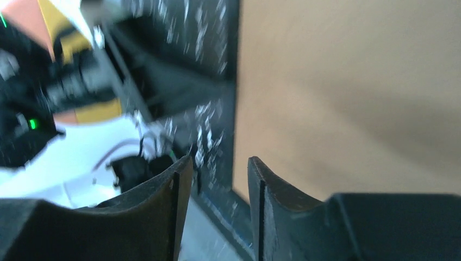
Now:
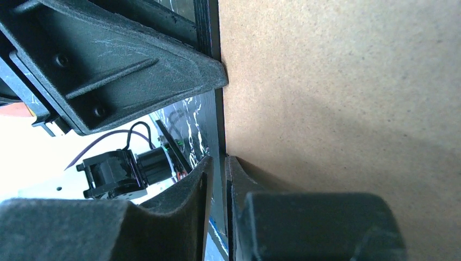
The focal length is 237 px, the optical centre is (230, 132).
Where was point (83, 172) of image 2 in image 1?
[110, 169]
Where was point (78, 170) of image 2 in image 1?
[106, 167]
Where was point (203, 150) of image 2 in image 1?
[212, 144]
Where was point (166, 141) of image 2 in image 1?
[171, 148]
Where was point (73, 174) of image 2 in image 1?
[102, 171]
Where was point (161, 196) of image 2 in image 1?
on the gripper
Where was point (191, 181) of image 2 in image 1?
on the gripper
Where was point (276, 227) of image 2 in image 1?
on the gripper
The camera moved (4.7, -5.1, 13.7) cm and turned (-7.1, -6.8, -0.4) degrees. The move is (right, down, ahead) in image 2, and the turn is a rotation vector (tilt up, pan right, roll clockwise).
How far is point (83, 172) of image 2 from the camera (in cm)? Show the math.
In image 1: (110, 169)
Lens distortion: small
With the camera's turn undone = (110, 169) rotated by (7.1, 6.8, 0.4) degrees = (144, 138)
Disparity in x = 144 - 83 = 61 px
Pixels from centre = 144 - 230 = -86 px
Depth = (focal length × move right - pixels from centre × move ahead) / disparity = (237 × 4.7 - (-86) × 13.7) / 61 = (1113.9 - (-1178.2)) / 61 = 2292.1 / 61 = 37.6 cm
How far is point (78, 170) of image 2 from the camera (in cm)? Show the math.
In image 1: (106, 167)
Lens distortion: small
With the camera's turn undone = (106, 167) rotated by (7.1, 6.8, 0.4) degrees = (141, 136)
Disparity in x = 141 - 78 = 63 px
Pixels from centre = 141 - 230 = -89 px
Depth = (focal length × move right - pixels from centre × move ahead) / disparity = (237 × 4.7 - (-89) × 13.7) / 63 = (1113.9 - (-1219.3)) / 63 = 2333.2 / 63 = 37.0 cm
